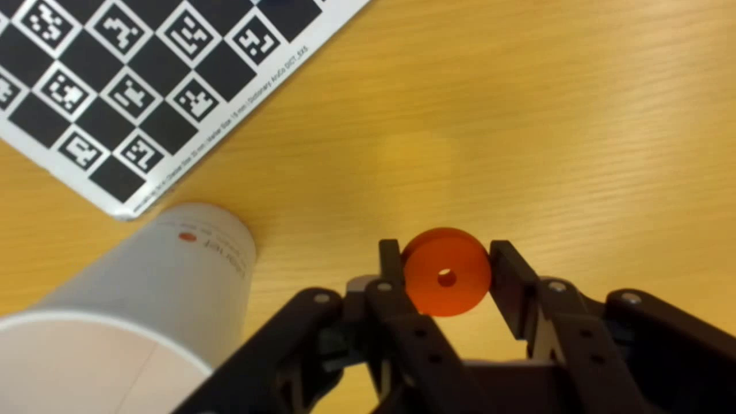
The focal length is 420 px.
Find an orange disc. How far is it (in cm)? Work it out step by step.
Position in the image: (443, 257)
Edges: (441, 227), (453, 316)
Size in pixels = √((453 − 441)² + (316 − 227)²) = 90 px
True size ≈ 3.6 cm
Distance from the camera = focal length × true size / size in pixels = 420 × 3.6 / 90 = 16.8 cm
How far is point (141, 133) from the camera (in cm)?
20.1
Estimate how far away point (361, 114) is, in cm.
20.9
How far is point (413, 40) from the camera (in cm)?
19.4
